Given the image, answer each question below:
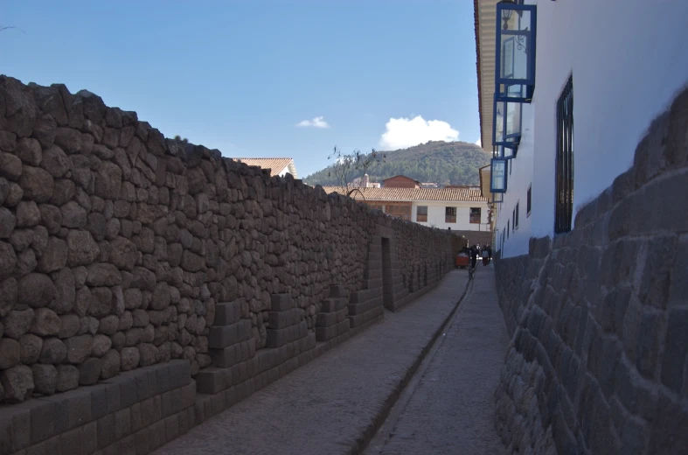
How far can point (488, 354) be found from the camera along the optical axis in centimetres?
1028

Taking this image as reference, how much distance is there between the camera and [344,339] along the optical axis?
411 inches

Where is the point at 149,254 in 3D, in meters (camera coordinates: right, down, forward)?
(-1.48, 0.20, 5.03)

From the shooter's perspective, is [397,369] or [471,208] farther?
[471,208]

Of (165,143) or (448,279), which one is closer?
(165,143)

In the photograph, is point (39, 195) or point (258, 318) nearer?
point (39, 195)

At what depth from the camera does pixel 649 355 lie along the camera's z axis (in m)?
2.31

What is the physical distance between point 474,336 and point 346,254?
309cm

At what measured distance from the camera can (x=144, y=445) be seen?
4664 millimetres

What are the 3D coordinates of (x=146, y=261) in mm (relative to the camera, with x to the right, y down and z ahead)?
(-1490, 254, 4977)

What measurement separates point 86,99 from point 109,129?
305mm

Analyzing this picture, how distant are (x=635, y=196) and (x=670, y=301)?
2.54 feet

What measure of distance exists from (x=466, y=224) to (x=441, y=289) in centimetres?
3968

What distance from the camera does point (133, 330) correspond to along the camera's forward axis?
4.79 metres

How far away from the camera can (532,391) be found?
15.5 ft

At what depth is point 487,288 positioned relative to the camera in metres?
24.2

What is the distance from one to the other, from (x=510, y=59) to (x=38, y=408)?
928cm

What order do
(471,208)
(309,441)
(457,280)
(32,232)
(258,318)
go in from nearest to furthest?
(32,232), (309,441), (258,318), (457,280), (471,208)

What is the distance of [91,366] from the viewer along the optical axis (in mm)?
4215

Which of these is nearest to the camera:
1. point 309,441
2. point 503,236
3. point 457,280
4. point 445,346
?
point 309,441

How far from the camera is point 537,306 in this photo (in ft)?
18.8

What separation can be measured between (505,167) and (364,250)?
8540 millimetres

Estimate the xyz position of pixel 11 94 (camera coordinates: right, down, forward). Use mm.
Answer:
(-1791, -719, 3557)
